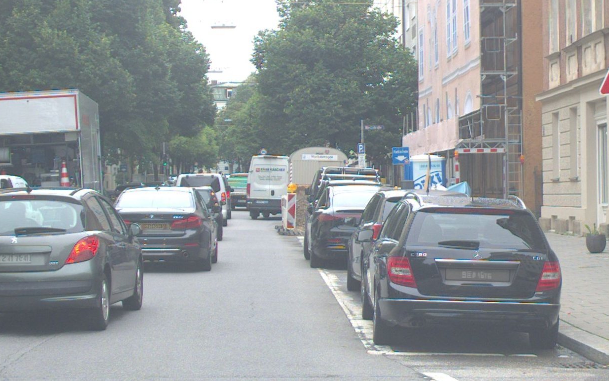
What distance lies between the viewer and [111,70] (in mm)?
59070

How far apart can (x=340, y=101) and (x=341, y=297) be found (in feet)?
174

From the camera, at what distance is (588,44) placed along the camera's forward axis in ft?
138

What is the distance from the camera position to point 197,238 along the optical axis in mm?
28241

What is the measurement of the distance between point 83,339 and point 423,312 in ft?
11.1

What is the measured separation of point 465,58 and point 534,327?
42629 millimetres

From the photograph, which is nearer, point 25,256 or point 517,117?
point 25,256

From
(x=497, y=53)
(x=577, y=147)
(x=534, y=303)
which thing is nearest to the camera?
(x=534, y=303)

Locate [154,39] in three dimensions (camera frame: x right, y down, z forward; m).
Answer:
(-5.42, -5.41, 61.77)

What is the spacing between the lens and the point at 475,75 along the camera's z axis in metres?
55.7

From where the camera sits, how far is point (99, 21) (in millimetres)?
59662

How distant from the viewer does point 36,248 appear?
16953 mm

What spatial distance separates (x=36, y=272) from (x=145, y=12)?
149 feet

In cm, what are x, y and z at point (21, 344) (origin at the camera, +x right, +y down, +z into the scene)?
(-268, 144, 1617)

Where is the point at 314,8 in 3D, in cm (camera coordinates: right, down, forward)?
(46, -829, 7827)

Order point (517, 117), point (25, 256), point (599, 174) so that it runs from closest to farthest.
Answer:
1. point (25, 256)
2. point (599, 174)
3. point (517, 117)

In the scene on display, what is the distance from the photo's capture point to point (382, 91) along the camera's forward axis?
77.2m

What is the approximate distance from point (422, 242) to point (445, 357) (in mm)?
1067

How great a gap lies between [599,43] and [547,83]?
1005 cm

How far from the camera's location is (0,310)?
17.0m

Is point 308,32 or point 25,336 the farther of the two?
point 308,32

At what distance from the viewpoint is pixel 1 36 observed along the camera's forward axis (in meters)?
61.3
